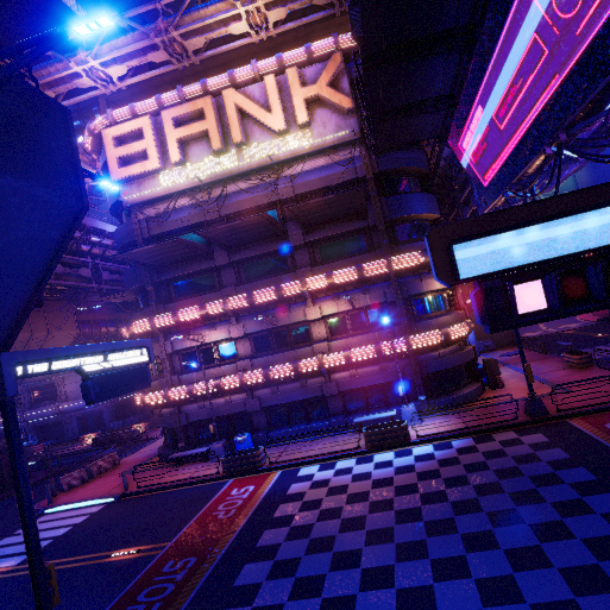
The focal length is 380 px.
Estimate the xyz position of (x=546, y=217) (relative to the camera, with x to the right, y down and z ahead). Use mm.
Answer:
(3348, -1217, 5010)

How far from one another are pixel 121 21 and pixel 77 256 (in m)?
18.4

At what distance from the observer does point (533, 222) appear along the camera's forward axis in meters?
5.05

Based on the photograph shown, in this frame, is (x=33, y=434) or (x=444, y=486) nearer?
(x=444, y=486)

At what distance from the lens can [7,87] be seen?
8960 mm

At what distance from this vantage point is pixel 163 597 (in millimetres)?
11077

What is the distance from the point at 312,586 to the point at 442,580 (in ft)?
10.9

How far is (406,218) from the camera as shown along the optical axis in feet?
74.5

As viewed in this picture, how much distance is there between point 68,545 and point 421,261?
2141 centimetres

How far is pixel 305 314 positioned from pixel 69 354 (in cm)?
1432

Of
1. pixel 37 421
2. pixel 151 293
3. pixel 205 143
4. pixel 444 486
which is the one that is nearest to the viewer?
pixel 444 486

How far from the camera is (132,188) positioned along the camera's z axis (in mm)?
25123

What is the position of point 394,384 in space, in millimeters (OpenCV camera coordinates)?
(5521, 4868, 22832)

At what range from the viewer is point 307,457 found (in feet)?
63.6

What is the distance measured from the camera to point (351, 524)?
12217 millimetres

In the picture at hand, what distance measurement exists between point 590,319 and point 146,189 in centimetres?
5185

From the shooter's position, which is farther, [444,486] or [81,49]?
[81,49]

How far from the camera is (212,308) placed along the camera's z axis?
78.6 feet

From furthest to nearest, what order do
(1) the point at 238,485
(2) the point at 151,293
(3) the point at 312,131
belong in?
1. (2) the point at 151,293
2. (3) the point at 312,131
3. (1) the point at 238,485

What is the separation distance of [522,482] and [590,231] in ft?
34.2

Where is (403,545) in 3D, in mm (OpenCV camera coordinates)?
(2794, 6727, 10407)

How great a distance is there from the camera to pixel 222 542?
1332 centimetres

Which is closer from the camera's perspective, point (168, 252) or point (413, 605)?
point (413, 605)
